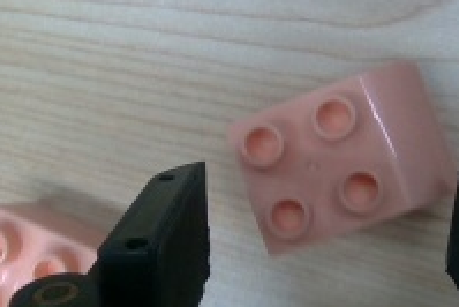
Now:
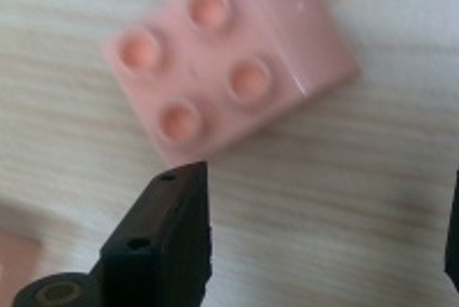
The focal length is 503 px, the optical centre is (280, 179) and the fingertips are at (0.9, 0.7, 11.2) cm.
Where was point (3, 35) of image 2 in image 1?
[107, 52]
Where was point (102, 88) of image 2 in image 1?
[195, 97]
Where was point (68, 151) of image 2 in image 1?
[161, 155]
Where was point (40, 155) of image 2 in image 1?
[135, 159]
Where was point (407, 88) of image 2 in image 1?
out of view
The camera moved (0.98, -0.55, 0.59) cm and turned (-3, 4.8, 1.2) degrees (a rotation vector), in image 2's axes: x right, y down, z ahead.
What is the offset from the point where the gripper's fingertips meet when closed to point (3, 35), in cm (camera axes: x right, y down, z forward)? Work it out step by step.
In image 1: (107, 52)
Lens distortion: small
With the camera's turn undone = (107, 52) rotated by (3, -4.8, -1.2) degrees = (52, 23)
Parallax in x = 52 - 3 = 49 px
Pixels from centre = 52 - 280 = -228 px
Depth = (focal length * move right - pixels from centre * move ahead) / parallax = (503 * 0.98 - (-228) * 0.59) / 49 = (492.94 - (-134.52)) / 49 = 627.46 / 49 = 12.8 cm
Right of the camera = (x - centre x) * depth / focal length = (3 - 280) * 12.8 / 503 = -7.0 cm
Down from the camera = (y - centre y) * depth / focal length = (35 - 179) * 12.8 / 503 = -3.7 cm
Offset = (right, down, depth) - fingertips = (-7.0, -3.7, 12.8) - (0.9, 0.7, 11.2) = (-7.9, -4.4, 1.6) cm
Between the fingers? no
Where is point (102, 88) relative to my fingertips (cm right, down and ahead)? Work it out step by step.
In image 1: (195, 97)
Lens distortion: small
With the camera's turn undone = (195, 97) rotated by (3, -4.8, -1.2) degrees = (148, 70)
Parallax in x = 148 - 102 = 46 px
Pixels from centre = 148 - 280 = -132 px
Depth = (focal length * move right - pixels from centre * move ahead) / parallax = (503 * 0.98 - (-132) * 0.59) / 46 = (492.94 - (-77.88)) / 46 = 570.82 / 46 = 12.4 cm
Right of the camera = (x - centre x) * depth / focal length = (102 - 280) * 12.4 / 503 = -4.4 cm
Down from the camera = (y - centre y) * depth / focal length = (88 - 179) * 12.4 / 503 = -2.2 cm
Offset = (right, down, depth) - fingertips = (-4.4, -2.2, 12.4) - (0.9, 0.7, 11.2) = (-5.3, -2.9, 1.2) cm
Between the fingers? no
